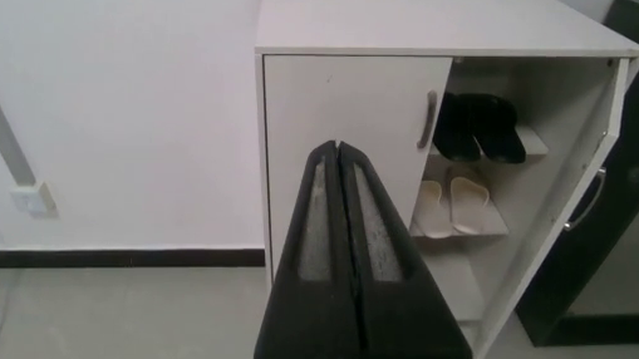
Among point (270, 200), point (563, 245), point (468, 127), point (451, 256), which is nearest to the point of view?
point (270, 200)

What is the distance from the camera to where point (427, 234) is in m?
0.776

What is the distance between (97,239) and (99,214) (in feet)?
0.300

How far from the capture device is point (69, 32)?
2.266 feet

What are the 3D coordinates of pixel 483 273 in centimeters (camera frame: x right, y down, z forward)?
(35.6, 20.3, 91.4)

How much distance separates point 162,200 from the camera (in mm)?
947

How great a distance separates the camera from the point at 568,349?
39.71 inches

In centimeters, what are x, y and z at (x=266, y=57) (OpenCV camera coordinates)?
(-6.1, -14.1, 47.0)

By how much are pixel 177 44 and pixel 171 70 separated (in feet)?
0.175

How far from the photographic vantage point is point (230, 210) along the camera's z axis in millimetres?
983

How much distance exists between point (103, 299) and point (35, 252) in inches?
8.42

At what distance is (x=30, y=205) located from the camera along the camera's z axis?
0.901 metres

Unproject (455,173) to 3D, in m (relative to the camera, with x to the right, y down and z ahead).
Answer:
(0.291, -0.013, 0.904)

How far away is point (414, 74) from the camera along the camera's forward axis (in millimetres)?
508

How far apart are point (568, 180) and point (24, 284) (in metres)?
1.229

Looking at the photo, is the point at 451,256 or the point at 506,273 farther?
the point at 451,256

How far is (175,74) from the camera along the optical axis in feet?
2.477

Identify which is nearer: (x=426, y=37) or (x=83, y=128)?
(x=426, y=37)

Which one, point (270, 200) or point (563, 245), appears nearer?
point (270, 200)

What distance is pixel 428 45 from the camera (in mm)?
485

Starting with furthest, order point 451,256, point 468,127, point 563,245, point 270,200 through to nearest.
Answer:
point 451,256 > point 563,245 > point 468,127 > point 270,200

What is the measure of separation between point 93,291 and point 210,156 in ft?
1.633

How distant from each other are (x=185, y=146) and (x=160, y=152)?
0.057 meters
